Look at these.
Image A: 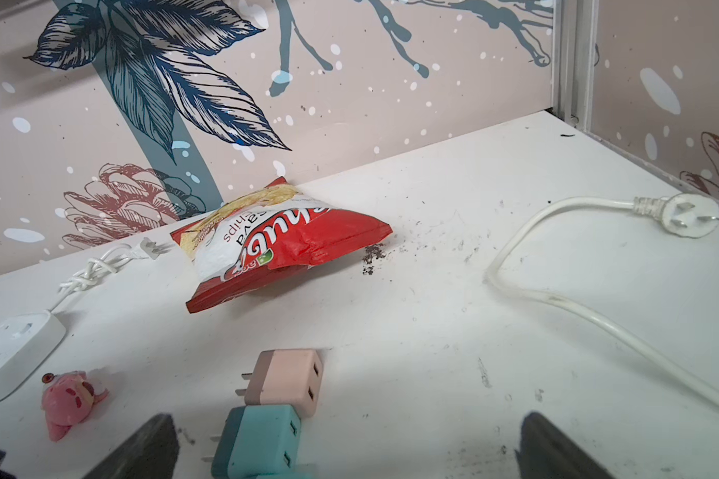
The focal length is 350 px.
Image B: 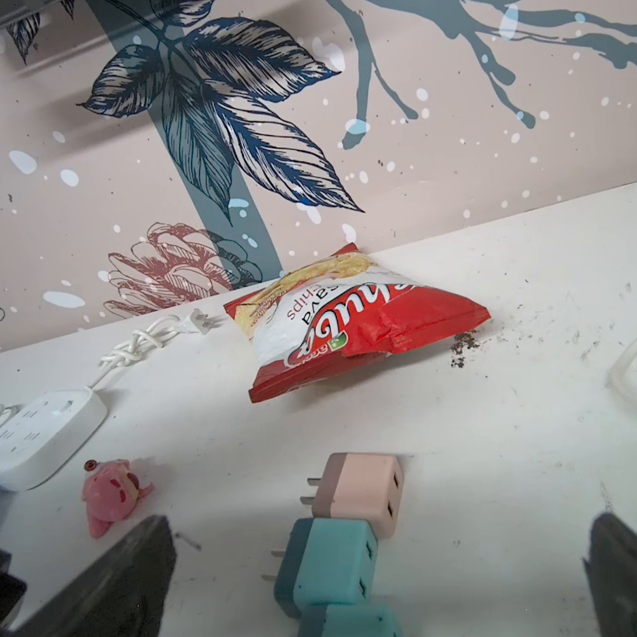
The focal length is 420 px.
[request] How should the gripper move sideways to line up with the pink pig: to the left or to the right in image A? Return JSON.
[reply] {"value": "left"}
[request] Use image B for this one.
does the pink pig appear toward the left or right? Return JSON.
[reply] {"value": "left"}
